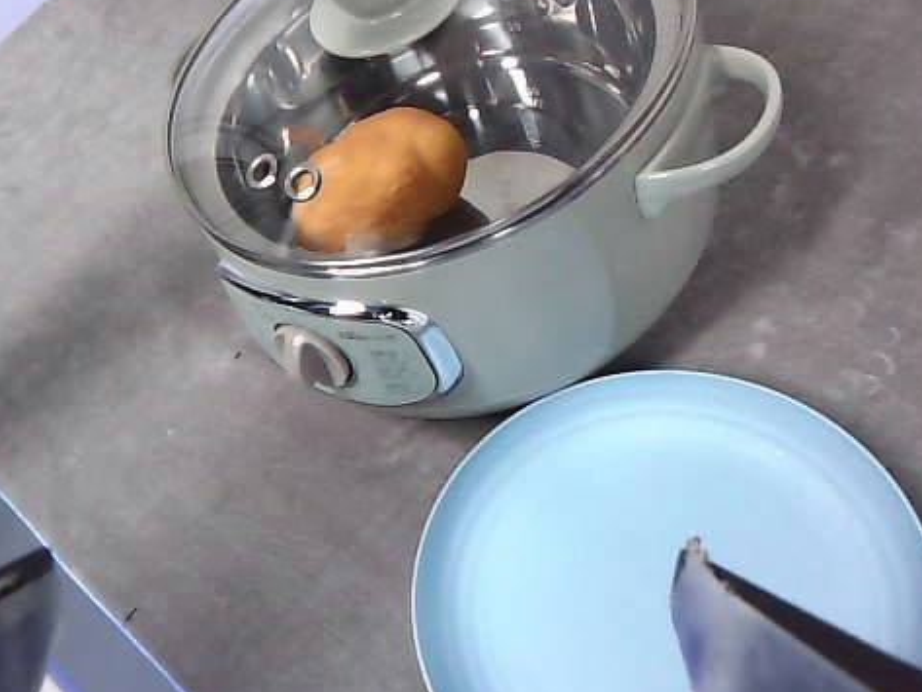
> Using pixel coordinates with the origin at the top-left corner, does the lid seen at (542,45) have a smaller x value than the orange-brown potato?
no
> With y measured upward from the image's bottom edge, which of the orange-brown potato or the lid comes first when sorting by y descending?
the lid
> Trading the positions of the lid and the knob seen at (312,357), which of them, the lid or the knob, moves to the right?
the knob
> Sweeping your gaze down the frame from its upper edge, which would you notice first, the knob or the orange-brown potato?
the orange-brown potato
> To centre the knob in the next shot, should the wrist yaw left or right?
left
